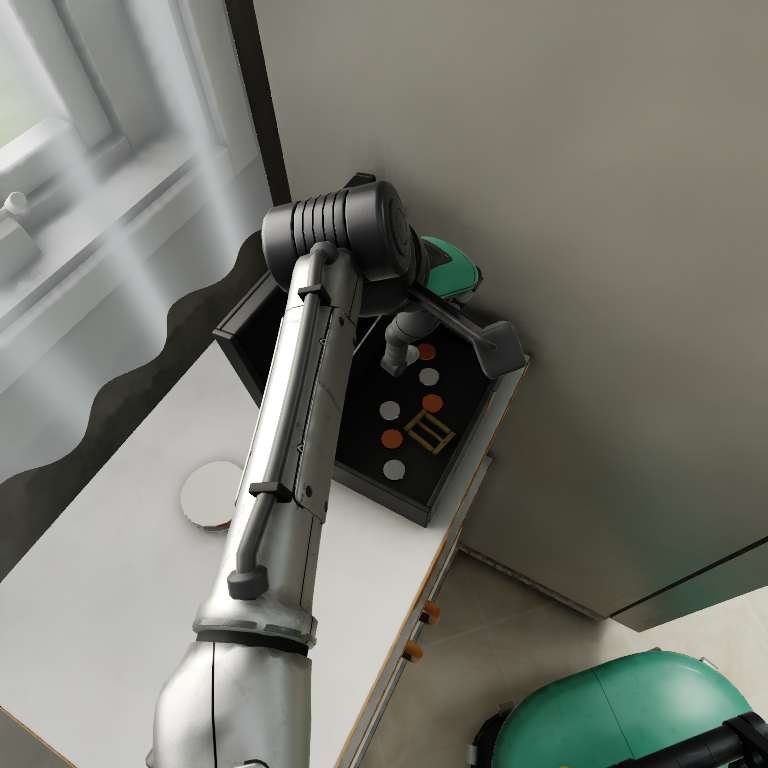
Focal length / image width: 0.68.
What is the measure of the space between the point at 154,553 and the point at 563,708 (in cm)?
89.2

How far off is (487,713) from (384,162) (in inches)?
49.30

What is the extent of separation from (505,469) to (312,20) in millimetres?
729

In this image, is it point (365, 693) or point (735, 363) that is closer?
point (365, 693)

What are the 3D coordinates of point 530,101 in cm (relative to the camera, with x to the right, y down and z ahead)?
(12.0, -23.1, 43.4)

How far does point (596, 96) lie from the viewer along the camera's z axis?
407 mm

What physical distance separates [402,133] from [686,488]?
59.7cm

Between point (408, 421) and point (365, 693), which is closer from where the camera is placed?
point (365, 693)

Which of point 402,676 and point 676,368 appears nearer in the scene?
point 676,368

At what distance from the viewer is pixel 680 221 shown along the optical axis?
450 millimetres

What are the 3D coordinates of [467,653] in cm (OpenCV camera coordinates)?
(20.8, 67.2, 132.2)

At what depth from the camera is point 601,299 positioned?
21.80 inches

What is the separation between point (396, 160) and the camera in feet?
1.789

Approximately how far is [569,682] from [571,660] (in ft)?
0.910

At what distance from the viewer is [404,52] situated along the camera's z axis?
0.454 metres

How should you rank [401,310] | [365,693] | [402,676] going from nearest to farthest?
[401,310] → [365,693] → [402,676]

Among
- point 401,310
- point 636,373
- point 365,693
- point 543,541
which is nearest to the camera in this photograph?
point 401,310

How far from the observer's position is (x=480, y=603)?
138.5 cm

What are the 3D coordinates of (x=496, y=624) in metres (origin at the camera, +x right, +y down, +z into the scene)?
(0.288, 0.615, 1.357)

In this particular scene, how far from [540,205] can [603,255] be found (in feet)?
0.257

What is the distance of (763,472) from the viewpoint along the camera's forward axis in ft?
2.079

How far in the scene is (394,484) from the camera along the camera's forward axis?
1.884ft

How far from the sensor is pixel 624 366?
2.006 ft
